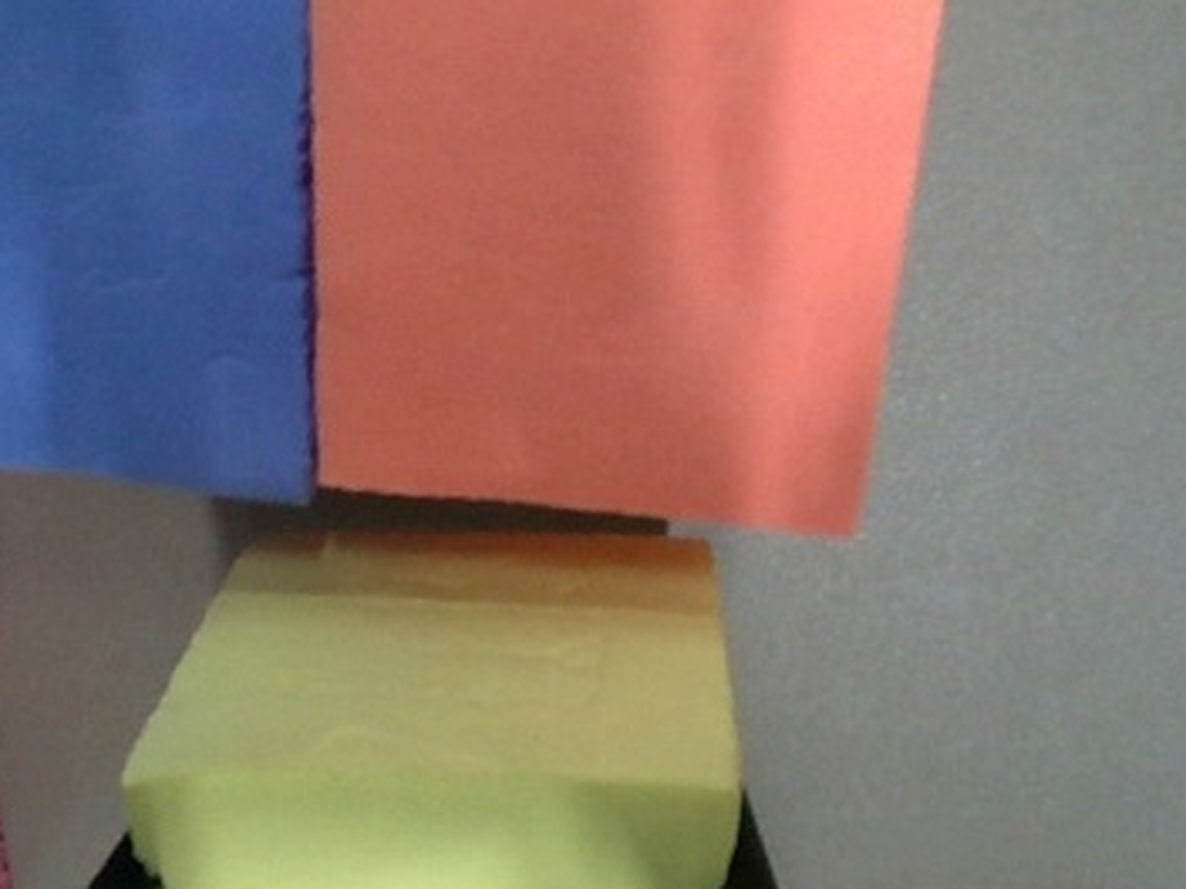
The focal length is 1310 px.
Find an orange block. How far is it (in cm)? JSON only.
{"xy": [618, 129], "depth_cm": 12.5}
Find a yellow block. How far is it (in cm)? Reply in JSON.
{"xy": [432, 779], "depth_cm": 12.4}
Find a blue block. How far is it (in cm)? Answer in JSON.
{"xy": [28, 119], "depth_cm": 13.1}
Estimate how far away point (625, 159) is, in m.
0.126
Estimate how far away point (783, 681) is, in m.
0.213
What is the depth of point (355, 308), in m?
0.135
